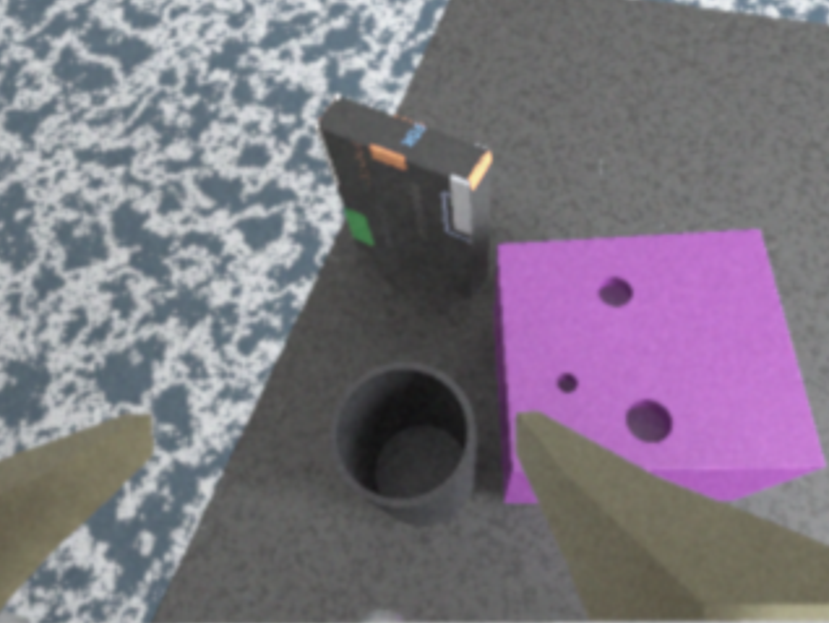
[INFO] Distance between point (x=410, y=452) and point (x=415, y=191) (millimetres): 124 millimeters
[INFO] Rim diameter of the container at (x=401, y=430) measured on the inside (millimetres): 48 millimeters
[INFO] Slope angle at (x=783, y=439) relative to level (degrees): 0°
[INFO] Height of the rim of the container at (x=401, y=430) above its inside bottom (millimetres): 79 millimeters
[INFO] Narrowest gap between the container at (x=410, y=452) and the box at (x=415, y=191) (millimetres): 70 millimeters
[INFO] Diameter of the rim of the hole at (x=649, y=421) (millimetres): 16 millimeters
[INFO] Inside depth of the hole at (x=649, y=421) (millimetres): 10 millimeters
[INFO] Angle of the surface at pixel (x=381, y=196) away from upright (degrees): 0°
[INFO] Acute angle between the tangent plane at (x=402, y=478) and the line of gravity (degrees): 90°
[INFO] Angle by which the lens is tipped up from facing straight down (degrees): 26°
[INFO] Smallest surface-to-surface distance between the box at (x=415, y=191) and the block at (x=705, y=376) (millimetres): 17 millimeters
